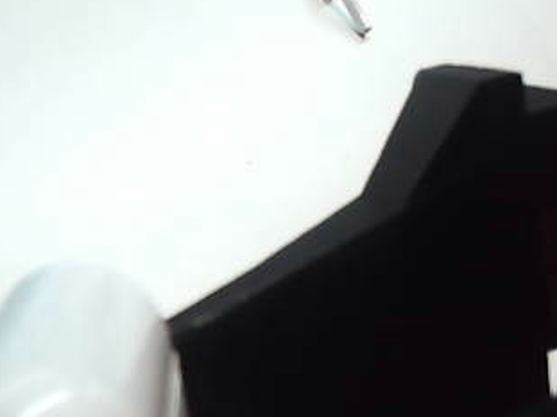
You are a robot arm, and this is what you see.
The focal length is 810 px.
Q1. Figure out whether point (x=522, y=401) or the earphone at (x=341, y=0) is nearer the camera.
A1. point (x=522, y=401)

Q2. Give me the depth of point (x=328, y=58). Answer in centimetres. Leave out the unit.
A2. 40.1

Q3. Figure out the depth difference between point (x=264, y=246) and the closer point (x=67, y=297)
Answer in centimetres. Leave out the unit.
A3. 22.5

